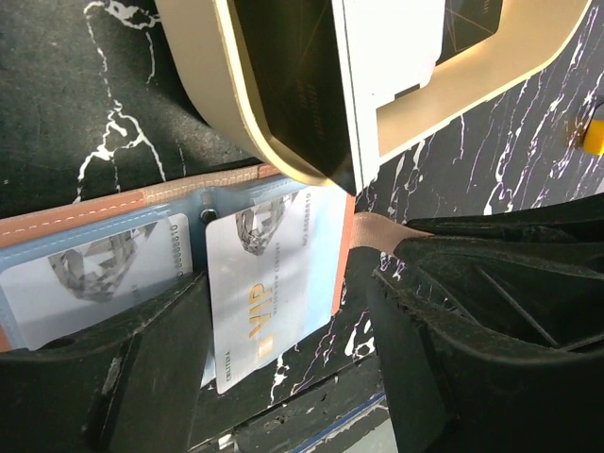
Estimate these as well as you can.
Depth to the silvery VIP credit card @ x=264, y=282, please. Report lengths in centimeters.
It's about 15.3 cm away.
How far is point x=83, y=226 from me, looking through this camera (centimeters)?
Around 10.8 cm.
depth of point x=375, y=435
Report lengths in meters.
The depth is 0.390 m.
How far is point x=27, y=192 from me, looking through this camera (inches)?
Roughly 4.0 in.
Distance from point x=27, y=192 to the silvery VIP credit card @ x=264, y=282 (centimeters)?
Just about 8.7 cm.
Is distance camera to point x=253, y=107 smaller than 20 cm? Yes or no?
yes
